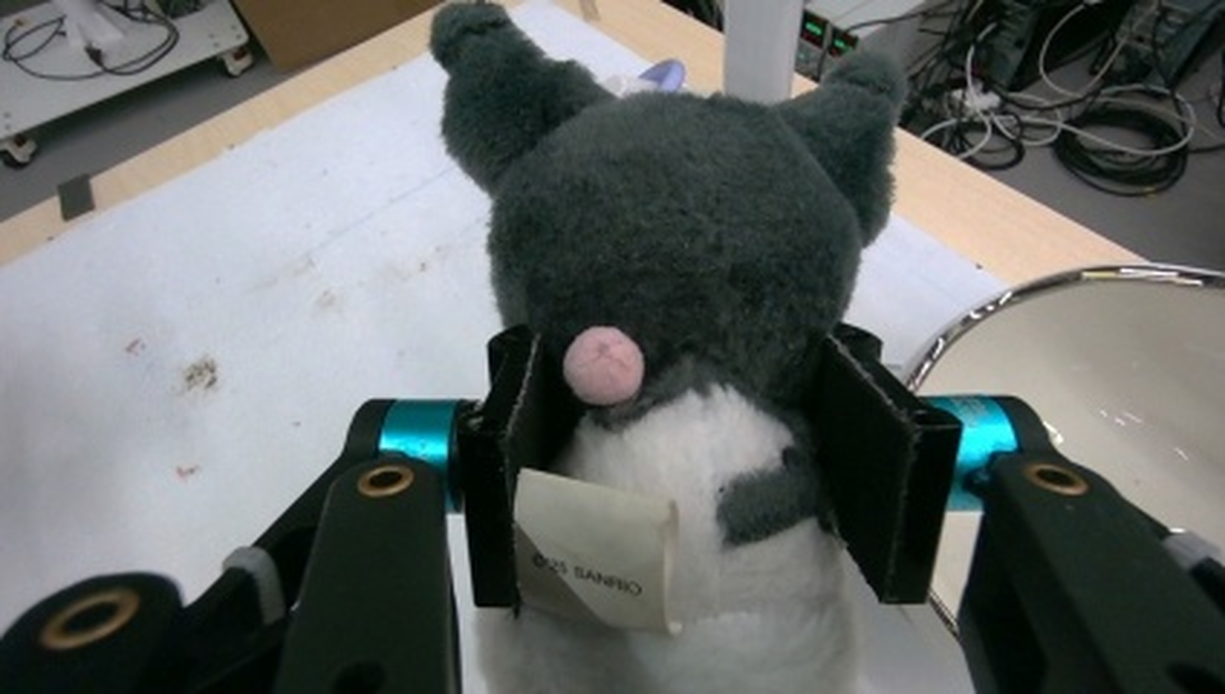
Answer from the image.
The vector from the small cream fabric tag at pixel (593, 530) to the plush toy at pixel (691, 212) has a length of 1.5 in.
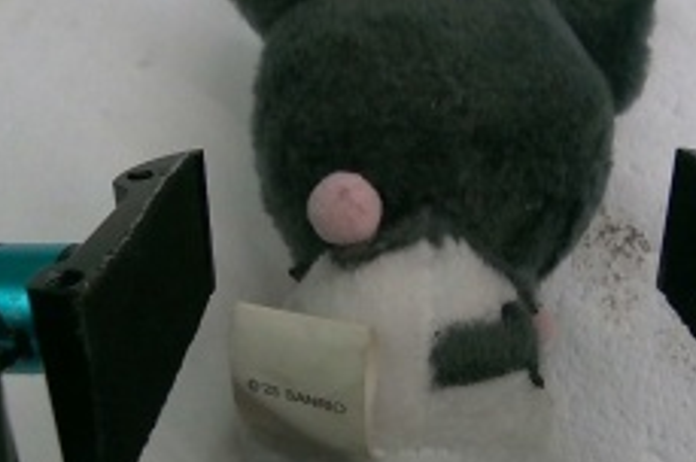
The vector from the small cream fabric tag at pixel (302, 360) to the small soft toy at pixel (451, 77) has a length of 1.8 in.
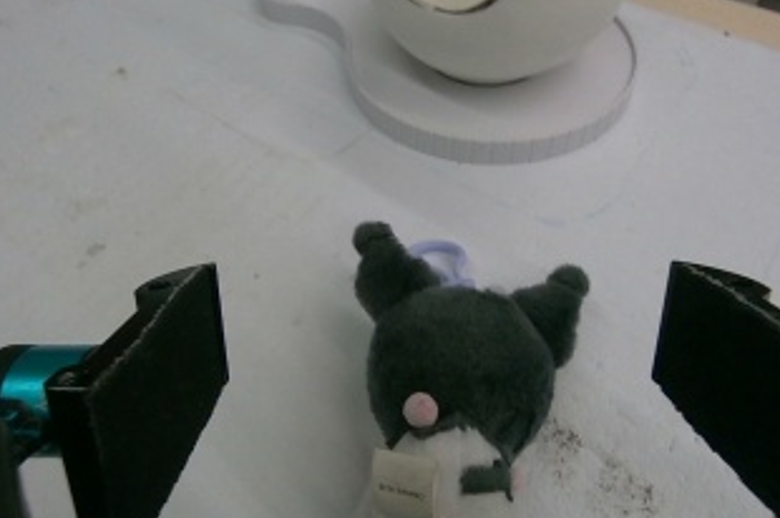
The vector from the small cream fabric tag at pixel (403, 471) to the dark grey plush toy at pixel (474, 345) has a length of 1.8 in.
